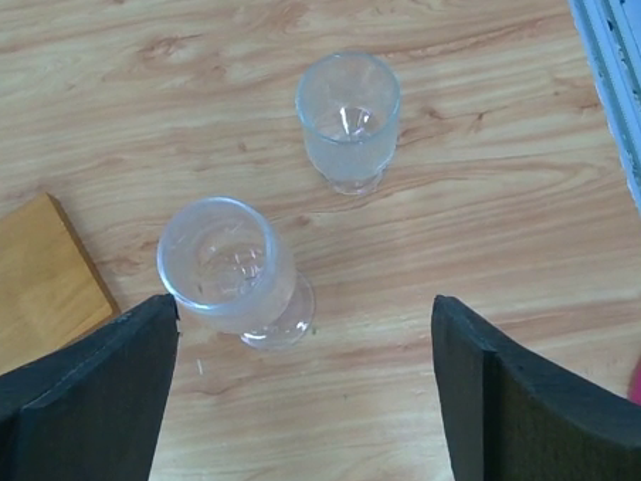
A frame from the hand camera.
Prompt: In this image, is the spot at (x=141, y=261) over 0.8 m away from the camera?
Response: No.

Prompt: Report the depth value at the spot at (x=105, y=258). Measure in metres. Number only.
Response: 0.497

Prompt: Looking at this photo, what's the depth of the spot at (x=227, y=427) in metres? Number only.
Response: 0.457

Prompt: Tell me the distance between the camera and the spot at (x=131, y=213). Measure in metres. Number only.
Response: 0.505

Prompt: Length of the straight line joining the spot at (x=227, y=427) and the spot at (x=105, y=258) in metres? Number only.
Response: 0.168

Prompt: How far from the camera would you say the spot at (x=410, y=361) is in metres? Number only.
Response: 0.459

